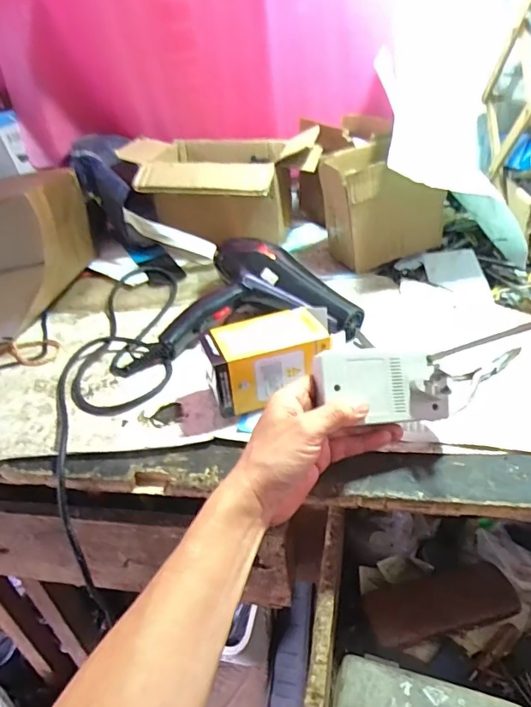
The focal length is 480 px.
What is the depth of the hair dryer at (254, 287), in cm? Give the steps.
Edges: (112, 364), (362, 325)
Real size ≈ 32.9 cm
Apparent size = √((362 − 112)² + (364 − 325)²) = 253 px
Depth = focal length × real size / apparent size = 480 × 32.9 / 253 = 62.4 cm
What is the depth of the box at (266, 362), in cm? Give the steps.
Edges: (210, 374), (332, 342)
Real size ≈ 13.3 cm
Apparent size = √((332 − 210)² + (374 − 342)²) = 126 px
Depth = focal length × real size / apparent size = 480 × 13.3 / 126 = 50.7 cm
